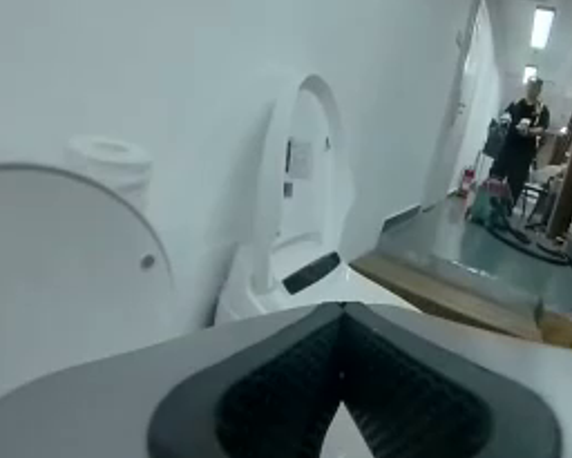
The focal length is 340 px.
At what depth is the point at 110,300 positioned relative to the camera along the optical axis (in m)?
0.365

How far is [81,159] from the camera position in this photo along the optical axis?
1.072ft

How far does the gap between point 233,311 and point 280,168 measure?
373 mm

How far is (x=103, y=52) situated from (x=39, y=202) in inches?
13.87

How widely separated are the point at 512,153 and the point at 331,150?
105.61 inches

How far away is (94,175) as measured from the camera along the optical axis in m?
0.326

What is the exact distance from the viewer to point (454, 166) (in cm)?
334.8

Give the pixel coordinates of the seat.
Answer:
(3, 304)

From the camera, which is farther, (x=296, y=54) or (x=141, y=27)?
(x=296, y=54)

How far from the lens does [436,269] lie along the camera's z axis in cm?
178.9

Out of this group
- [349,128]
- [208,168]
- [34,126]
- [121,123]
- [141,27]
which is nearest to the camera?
[34,126]

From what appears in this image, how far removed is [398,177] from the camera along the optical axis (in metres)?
1.937

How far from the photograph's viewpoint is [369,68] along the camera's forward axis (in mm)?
1175

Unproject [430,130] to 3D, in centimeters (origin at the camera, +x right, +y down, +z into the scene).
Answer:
(100.2, -65.7, 213.6)

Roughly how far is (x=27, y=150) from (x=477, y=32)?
325.1 cm

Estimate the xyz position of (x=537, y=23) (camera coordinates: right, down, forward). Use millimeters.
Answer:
(2630, -2032, 2474)

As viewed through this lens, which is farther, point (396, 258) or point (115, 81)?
point (396, 258)

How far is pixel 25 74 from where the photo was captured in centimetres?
41.9
